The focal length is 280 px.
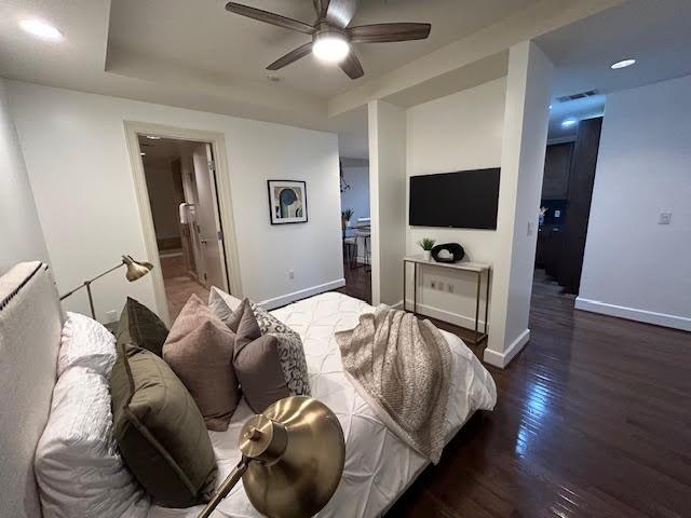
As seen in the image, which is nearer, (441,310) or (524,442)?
(524,442)

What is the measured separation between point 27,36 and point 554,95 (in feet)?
13.9

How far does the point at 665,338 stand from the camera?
9.00 feet

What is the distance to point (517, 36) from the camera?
76.9 inches

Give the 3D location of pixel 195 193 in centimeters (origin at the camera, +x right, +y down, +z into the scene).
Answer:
(-221, -97, 414)

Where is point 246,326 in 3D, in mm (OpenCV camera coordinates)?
(-447, 305, 1266)

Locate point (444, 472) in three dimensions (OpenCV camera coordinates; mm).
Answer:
(532, 1148, 1508)

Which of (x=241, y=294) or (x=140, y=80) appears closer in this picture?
(x=140, y=80)

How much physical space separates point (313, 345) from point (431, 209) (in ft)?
7.00

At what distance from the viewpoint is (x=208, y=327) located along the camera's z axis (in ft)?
3.81

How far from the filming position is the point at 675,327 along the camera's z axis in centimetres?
289

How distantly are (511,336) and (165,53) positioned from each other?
12.4 ft

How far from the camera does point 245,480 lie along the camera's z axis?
0.45 m

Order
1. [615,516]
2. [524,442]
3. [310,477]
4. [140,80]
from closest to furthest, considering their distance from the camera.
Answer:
[310,477], [615,516], [524,442], [140,80]

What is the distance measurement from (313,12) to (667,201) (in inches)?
147

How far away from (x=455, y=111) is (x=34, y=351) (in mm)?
3390

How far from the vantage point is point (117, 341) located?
4.34ft

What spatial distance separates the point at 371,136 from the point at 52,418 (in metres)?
3.03

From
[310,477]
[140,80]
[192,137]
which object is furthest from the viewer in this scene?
[192,137]

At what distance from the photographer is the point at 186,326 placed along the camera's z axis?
1.24 meters

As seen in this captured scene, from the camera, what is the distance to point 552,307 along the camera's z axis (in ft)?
11.8

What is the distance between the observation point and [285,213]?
3805mm

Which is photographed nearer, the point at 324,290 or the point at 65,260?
the point at 65,260
